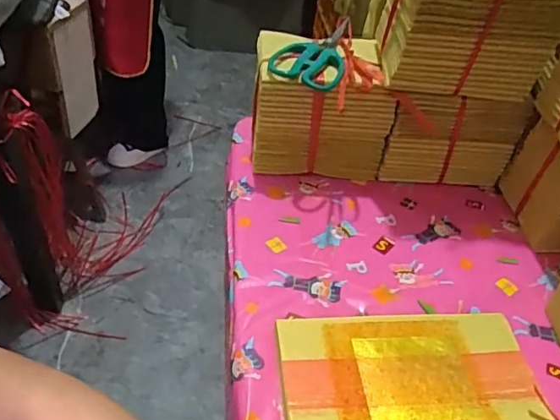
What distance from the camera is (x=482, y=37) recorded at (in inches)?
22.04

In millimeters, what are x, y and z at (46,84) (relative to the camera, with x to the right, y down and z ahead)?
(-591, -315, 1373)

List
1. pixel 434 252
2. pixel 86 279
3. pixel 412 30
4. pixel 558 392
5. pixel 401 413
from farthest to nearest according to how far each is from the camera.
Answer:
pixel 86 279
pixel 434 252
pixel 412 30
pixel 558 392
pixel 401 413

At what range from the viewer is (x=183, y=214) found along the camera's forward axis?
1712 millimetres

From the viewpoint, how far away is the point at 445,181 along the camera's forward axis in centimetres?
71.3

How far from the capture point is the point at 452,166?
2.293ft

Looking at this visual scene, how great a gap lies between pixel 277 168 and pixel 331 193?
0.251 feet

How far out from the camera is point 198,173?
6.238ft

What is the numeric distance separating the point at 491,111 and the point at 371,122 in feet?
0.456

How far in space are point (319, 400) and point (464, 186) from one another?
383 millimetres

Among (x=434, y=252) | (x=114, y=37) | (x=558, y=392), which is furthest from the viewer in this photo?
(x=114, y=37)

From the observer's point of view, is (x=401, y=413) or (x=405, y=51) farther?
(x=405, y=51)

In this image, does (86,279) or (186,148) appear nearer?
(86,279)

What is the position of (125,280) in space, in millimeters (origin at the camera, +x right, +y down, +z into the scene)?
(-431, 197, 1481)

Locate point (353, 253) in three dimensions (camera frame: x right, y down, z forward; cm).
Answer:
(8.3, 5.0, 60.5)

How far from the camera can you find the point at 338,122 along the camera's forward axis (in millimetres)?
644

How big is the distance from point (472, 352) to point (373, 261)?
0.479 ft

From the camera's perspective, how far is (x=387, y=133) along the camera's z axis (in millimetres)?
652

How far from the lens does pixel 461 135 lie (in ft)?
2.169

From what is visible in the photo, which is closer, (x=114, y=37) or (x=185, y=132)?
(x=114, y=37)

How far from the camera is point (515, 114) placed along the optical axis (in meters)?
0.634

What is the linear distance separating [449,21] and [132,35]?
1.210m

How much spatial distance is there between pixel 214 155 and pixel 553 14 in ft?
5.167
